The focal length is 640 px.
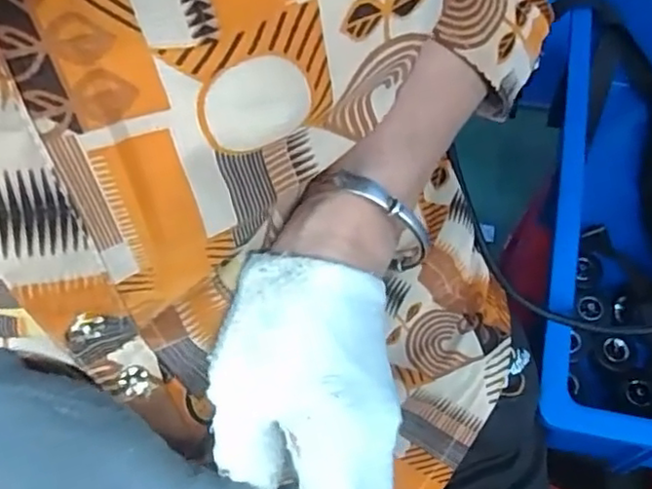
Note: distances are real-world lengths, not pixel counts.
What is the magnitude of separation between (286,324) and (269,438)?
0.151 feet

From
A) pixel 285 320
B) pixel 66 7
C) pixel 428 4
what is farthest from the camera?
pixel 285 320

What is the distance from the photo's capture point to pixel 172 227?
0.20 metres

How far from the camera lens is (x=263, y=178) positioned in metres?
0.21

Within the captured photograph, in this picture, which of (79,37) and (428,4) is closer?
(79,37)

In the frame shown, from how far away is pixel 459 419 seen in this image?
35.1cm

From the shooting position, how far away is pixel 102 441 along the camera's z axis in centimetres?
23.6

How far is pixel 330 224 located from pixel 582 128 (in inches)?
13.06

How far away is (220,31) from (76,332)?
0.11 metres

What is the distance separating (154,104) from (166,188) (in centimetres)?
2.4

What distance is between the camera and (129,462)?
0.769ft

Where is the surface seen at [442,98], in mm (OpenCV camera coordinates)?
(52, -63, 284)

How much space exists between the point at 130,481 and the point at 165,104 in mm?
134

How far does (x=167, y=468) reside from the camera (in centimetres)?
23.9

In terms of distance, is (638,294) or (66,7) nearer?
(66,7)

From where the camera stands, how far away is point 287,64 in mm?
185

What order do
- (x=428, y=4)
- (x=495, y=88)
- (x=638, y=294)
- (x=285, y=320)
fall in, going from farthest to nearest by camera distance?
1. (x=638, y=294)
2. (x=495, y=88)
3. (x=285, y=320)
4. (x=428, y=4)

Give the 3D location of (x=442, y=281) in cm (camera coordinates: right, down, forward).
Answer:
(6.9, 2.2, 36.8)

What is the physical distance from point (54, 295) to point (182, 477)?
3.47 inches

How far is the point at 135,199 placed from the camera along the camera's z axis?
0.19 meters

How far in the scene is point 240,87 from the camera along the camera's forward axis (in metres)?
0.18

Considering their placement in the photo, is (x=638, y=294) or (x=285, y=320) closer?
(x=285, y=320)

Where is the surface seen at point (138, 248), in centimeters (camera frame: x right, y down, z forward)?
(-5.5, 0.2, 20.0)
